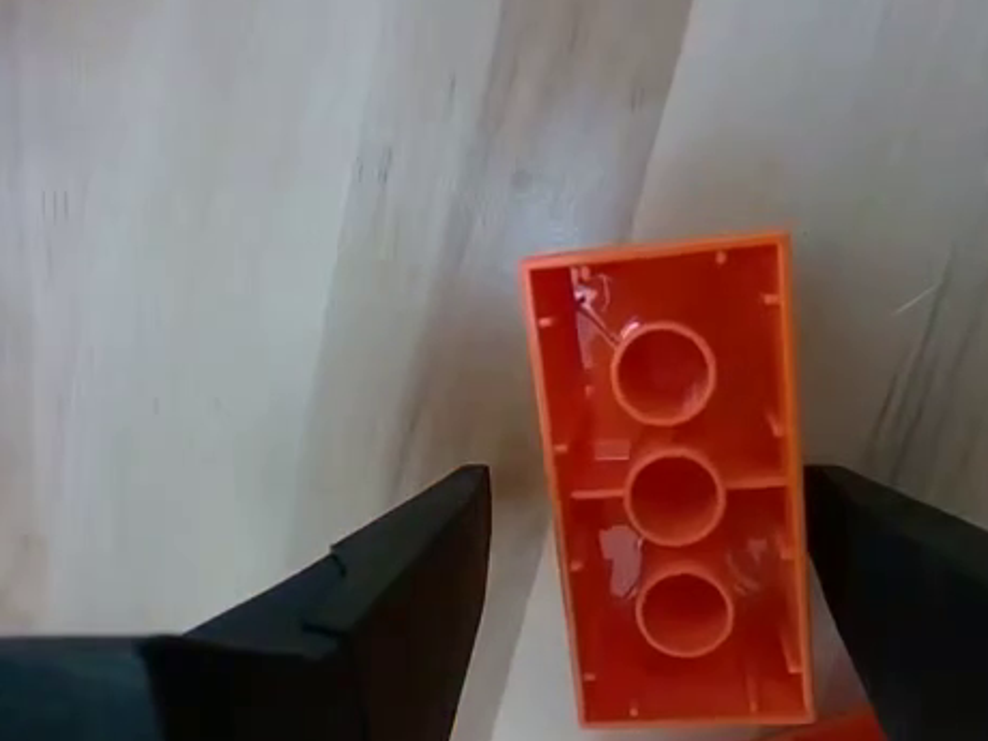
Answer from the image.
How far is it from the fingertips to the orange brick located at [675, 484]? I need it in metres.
0.022m
